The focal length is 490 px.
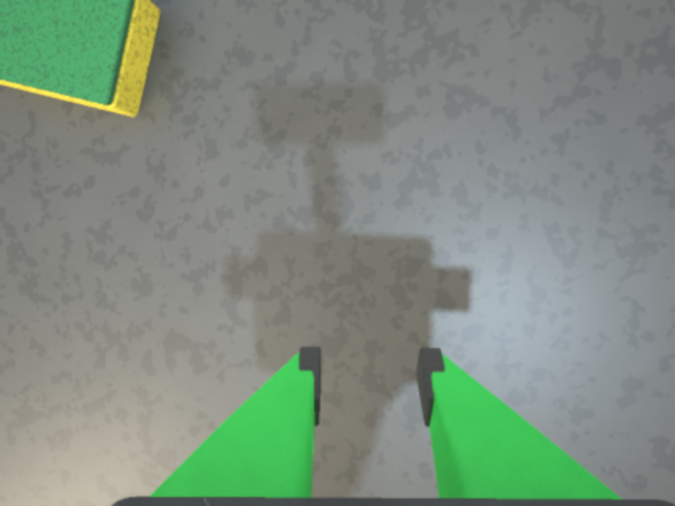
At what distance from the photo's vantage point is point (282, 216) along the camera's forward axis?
0.296 metres

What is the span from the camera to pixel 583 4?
0.866ft

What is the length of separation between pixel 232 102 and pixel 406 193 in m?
0.121

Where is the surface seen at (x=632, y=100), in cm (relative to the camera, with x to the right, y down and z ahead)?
(15.8, -8.2, 26.2)

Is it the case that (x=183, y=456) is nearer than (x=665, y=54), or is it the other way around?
(x=665, y=54)

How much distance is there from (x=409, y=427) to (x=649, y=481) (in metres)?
0.132

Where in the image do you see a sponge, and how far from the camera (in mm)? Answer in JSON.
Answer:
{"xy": [79, 49], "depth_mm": 279}

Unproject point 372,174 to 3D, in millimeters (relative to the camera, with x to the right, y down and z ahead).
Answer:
(21, -46, 286)

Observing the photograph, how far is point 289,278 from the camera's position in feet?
0.975

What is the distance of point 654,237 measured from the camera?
26.2 centimetres

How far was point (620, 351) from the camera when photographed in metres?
0.267

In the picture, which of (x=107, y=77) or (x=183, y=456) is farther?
(x=183, y=456)

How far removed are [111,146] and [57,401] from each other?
17.4cm

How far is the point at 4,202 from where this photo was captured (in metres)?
0.328

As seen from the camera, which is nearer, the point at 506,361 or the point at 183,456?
the point at 506,361

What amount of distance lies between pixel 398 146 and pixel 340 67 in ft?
0.192

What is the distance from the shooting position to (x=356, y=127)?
28.7 cm

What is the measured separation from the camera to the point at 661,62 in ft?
0.849
